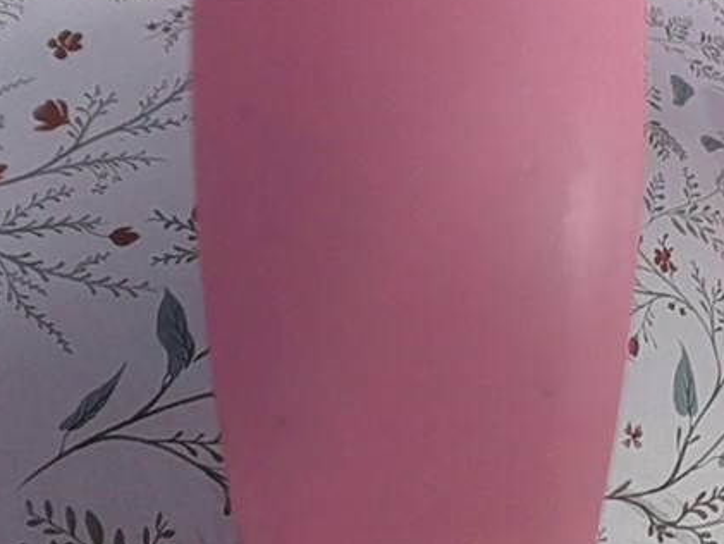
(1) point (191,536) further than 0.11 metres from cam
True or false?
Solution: True.
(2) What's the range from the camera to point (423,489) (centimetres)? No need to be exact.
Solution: Its depth is about 4 centimetres.
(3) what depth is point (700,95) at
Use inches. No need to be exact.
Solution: It's roughly 12 inches from the lens.
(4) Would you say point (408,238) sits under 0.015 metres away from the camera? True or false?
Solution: False.
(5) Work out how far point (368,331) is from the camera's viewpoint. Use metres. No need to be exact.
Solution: Roughly 0.04 metres from the viewpoint.
